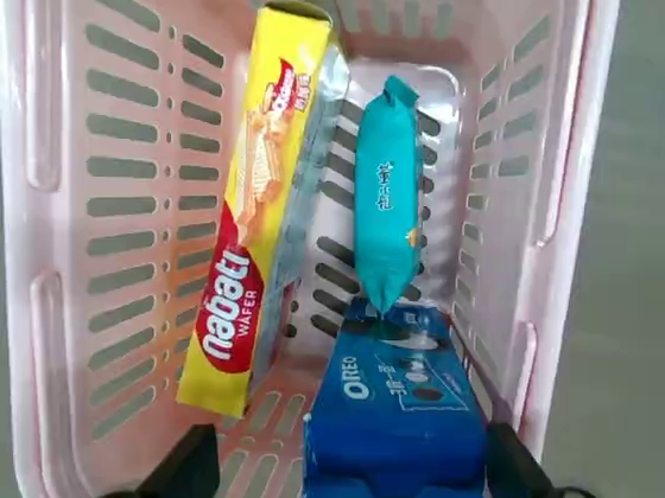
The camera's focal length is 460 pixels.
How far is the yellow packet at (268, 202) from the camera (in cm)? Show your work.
Actual span ≈ 20.4 cm
Endpoints: (224, 415), (311, 3)
Span in pixels = √((311 − 224)² + (415 − 3)²) = 421 px
Distance from the camera = focal length × actual span ÷ span in pixels = 460 × 20.4 ÷ 421 = 22.3 cm
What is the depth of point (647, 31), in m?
0.28
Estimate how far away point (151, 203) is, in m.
0.23
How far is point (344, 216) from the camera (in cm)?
30.8
